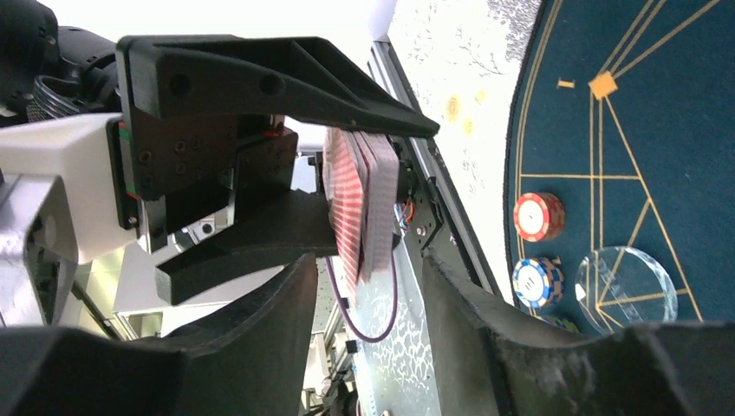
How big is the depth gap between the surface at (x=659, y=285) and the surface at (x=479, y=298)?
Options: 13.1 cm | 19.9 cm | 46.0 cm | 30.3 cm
13.1 cm
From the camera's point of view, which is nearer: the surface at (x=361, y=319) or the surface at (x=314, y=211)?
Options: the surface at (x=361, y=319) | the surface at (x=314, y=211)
the surface at (x=314, y=211)
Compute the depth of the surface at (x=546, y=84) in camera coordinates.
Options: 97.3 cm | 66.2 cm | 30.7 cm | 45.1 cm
30.7 cm
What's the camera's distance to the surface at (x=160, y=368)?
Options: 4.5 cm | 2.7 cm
4.5 cm
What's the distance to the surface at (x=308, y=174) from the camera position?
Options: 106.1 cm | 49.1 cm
49.1 cm
